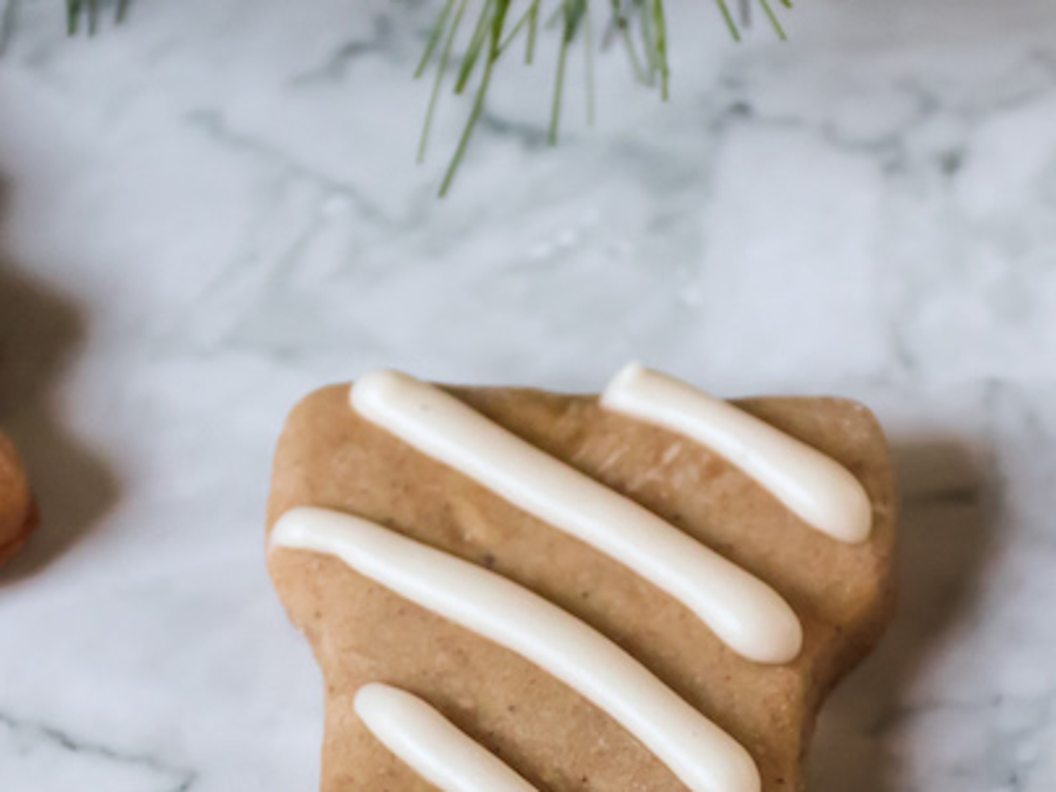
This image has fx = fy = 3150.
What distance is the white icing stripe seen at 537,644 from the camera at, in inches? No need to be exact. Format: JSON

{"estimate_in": 9}

